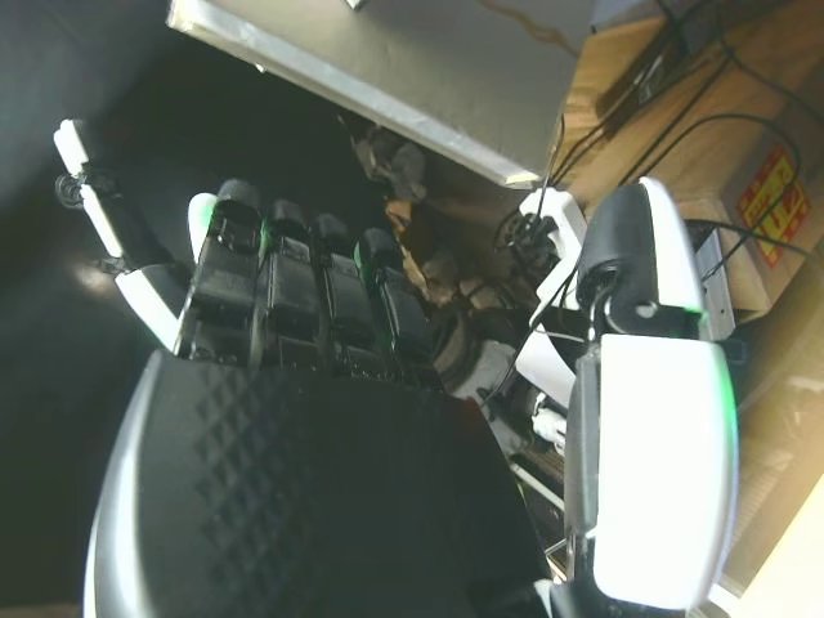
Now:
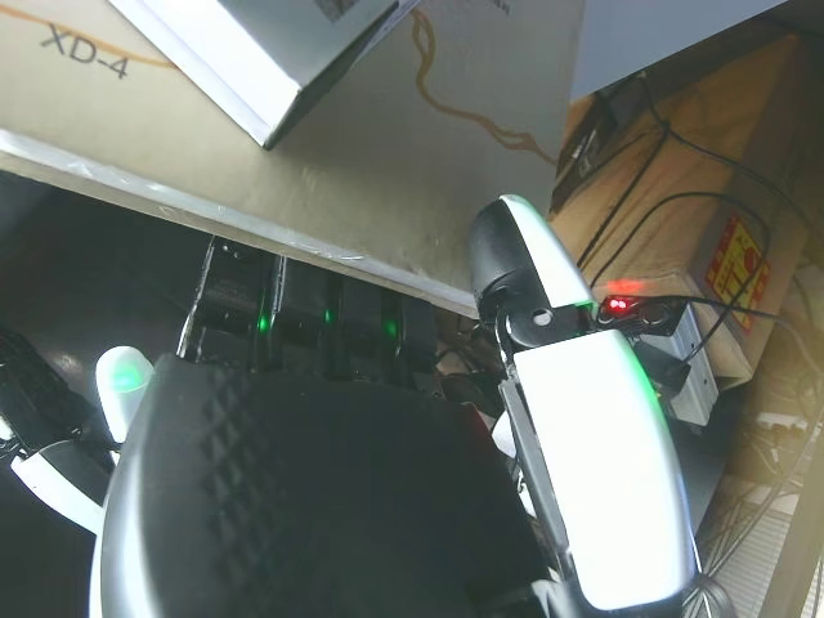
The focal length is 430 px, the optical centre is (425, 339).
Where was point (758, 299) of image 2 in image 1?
[791, 235]
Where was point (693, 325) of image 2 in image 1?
[717, 250]
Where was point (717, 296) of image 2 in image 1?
[746, 225]
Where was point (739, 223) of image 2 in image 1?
[783, 156]
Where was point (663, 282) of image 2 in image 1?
[694, 206]
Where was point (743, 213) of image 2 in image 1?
[789, 146]
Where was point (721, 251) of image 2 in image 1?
[759, 182]
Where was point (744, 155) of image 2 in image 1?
[802, 87]
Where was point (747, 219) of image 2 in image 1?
[792, 153]
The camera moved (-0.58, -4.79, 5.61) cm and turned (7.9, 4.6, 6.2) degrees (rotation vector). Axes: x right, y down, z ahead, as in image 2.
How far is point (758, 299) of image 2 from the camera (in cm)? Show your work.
Match in image 1: (791, 235)
Lens distortion: too large to triangulate
Depth by eye ≈ 46.8 cm
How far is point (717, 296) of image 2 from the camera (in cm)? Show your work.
Match in image 1: (746, 225)
Lens distortion: too large to triangulate
Depth by eye ≈ 43.0 cm
